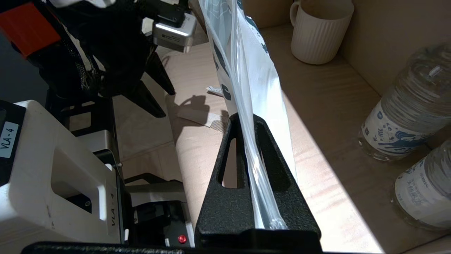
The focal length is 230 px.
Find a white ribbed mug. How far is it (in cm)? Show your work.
Location: (320, 22)
Endpoints: (293, 32), (345, 32)
Size in the image = 345 − 293 = 52 px
Real size ≈ 8.7 cm
Distance = focal length × real size ÷ size in the image = 230 × 8.7 ÷ 52 = 38.5 cm
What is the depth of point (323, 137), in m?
0.347
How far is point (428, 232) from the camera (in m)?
0.266
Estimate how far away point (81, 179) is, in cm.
34.9
